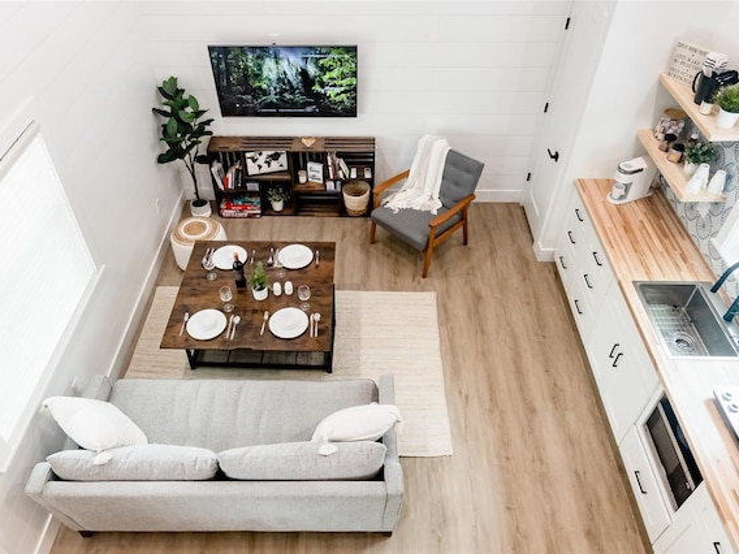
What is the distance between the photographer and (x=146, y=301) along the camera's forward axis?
4.28 meters

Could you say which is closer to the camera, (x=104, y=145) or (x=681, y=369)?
(x=681, y=369)

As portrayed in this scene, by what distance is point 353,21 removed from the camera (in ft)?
13.6

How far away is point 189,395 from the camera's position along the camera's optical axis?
10.5 feet

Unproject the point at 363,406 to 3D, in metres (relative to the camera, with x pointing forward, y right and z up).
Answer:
(2.81, -0.03, -0.67)

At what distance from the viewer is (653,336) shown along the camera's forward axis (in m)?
2.97

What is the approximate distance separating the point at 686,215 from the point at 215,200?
3.98 metres

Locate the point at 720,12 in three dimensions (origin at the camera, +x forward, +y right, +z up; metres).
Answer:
(3.24, 2.09, 1.58)

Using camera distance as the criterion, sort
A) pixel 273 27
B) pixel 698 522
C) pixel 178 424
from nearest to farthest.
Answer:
pixel 698 522
pixel 178 424
pixel 273 27

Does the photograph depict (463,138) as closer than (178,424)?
No

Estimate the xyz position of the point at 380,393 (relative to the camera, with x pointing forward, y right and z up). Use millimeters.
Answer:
(3112, 63, -668)

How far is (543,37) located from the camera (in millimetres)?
4218

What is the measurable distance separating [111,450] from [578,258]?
3.28m

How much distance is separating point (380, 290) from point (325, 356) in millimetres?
837

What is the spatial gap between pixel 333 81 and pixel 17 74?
2306 millimetres

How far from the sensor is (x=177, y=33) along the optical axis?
165 inches

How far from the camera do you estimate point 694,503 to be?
8.34 feet

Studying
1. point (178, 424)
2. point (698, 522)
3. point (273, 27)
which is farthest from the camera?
point (273, 27)

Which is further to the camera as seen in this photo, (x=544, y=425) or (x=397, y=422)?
(x=544, y=425)

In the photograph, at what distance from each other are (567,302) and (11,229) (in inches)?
147

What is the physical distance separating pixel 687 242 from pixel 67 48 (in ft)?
13.0

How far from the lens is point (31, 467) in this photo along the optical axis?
2.83m

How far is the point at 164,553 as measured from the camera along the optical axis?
2.97 m
